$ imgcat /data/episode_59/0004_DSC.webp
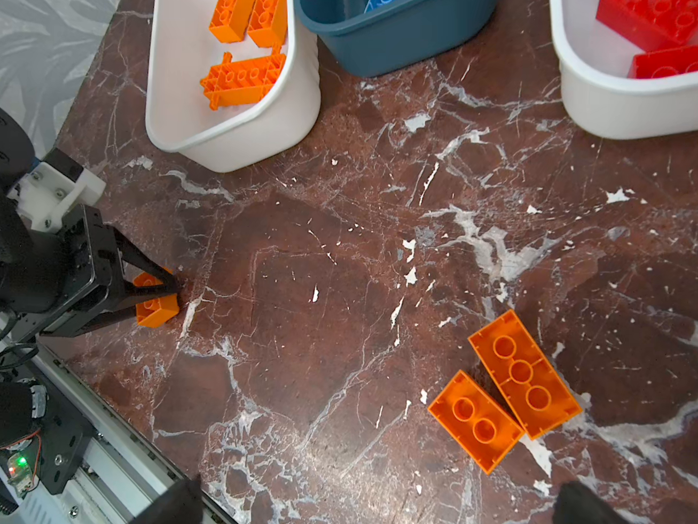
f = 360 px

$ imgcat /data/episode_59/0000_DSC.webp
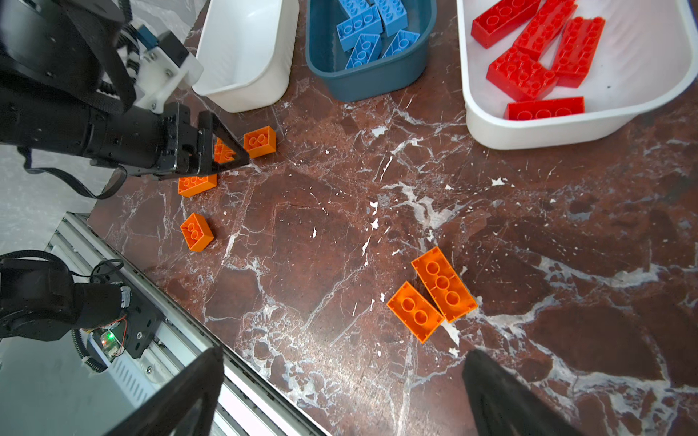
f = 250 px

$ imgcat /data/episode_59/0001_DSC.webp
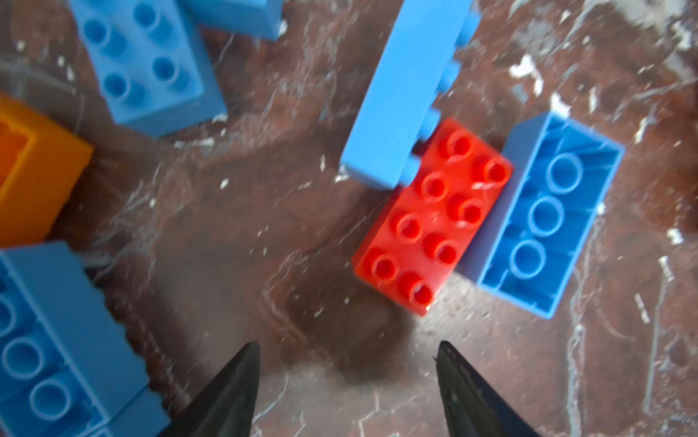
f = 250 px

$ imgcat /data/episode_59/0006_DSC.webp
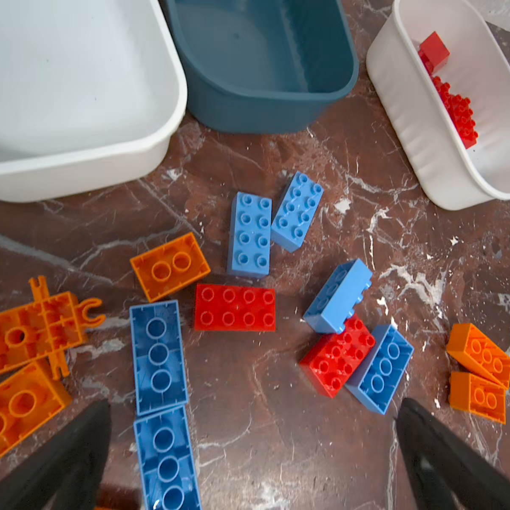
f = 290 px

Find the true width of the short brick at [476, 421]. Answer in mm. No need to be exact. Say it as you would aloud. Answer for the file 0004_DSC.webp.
thirty-two millimetres
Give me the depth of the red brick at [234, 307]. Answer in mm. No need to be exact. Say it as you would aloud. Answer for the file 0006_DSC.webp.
two hundred nineteen millimetres
